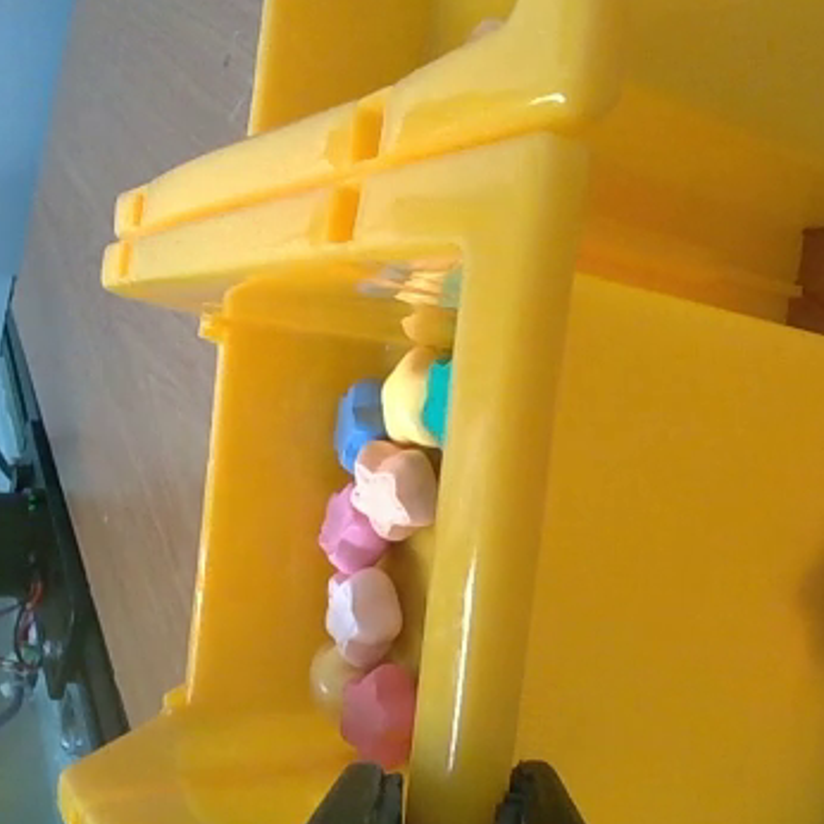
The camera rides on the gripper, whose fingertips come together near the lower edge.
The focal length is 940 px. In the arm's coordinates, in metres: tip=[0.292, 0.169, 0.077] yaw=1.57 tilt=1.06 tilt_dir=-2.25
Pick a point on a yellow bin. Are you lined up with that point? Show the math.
Yellow bin: pixel (641, 594)
Going straight down, the gripper lands at: (656, 787)
Gap right in the image ≈ 0.007 m
Gap up in the image ≈ 0.023 m
Image right, in the arm's axes = (cos(yaw), sin(yaw)) = (cos(1.57), sin(1.57)) = (0.001, 1.000)
Image up, in the arm's axes = (-sin(yaw), cos(yaw)) = (-1.000, 0.001)
Move = gap right * image right + gap up * image up = 0.007 * (0.001, 1.000) + 0.023 * (-1.000, 0.001) = (-0.023, 0.007) m
Goal = tip + move = (0.292, 0.169) + (-0.023, 0.007) = (0.269, 0.176) m
Length of the move = sqrt((-0.023)^2 + 0.007^2) = 0.024 m
Lined up (within 0.02 m)? 0.024 >= 0.02, so no
